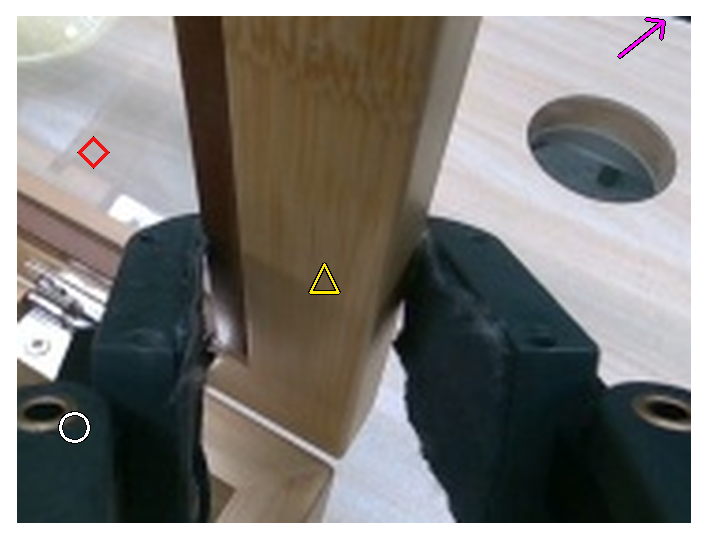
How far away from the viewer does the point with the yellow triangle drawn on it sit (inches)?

3.4 inches

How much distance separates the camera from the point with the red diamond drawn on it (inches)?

10.4 inches

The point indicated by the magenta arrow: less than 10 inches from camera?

no

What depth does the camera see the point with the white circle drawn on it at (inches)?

2.4 inches

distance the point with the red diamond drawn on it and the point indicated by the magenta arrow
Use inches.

9.1 inches

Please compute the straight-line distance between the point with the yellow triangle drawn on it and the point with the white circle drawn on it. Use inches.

1.4 inches

